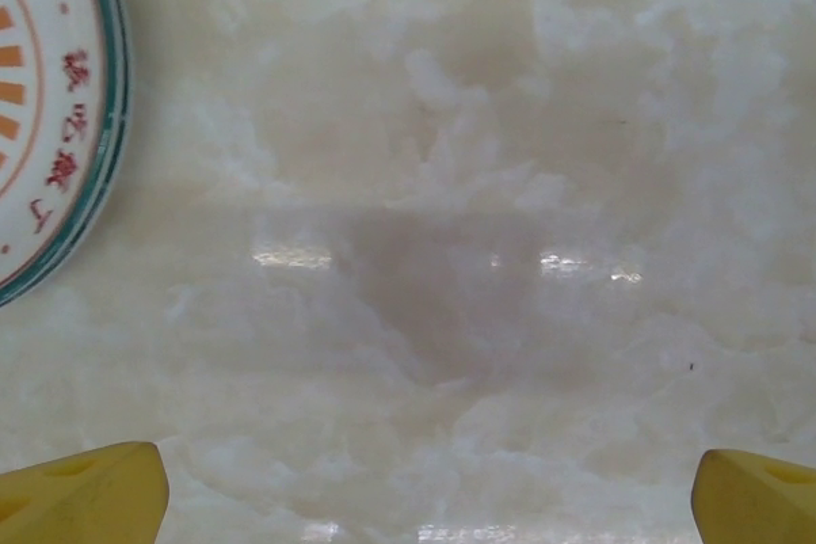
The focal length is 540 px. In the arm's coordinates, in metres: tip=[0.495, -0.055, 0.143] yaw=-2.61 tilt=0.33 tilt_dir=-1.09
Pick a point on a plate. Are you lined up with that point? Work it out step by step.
Plate: at (64, 40)
Where the gripper would land: (423, 325)
Offset right in the image ≈ -0.128 m
Offset up in the image ≈ 0.106 m
Image right, in the arm's axes = (cos(yaw), sin(yaw)) = (cos(-2.61), sin(-2.61)) = (-0.862, -0.507)
Image up, in the arm's axes = (-sin(yaw), cos(yaw)) = (0.507, -0.862)
Move = offset right · image right + offset up · image up = -0.128 · (-0.862, -0.507) + 0.106 · (0.507, -0.862) = (0.164, -0.026) m
Target = tip + move = (0.495, -0.055) + (0.164, -0.026) = (0.659, -0.081) m
Length of the move = √(0.164² + (-0.026)²) = 0.166 m
Lined up (within 0.02 m)? 0.166 ≥ 0.02, so no
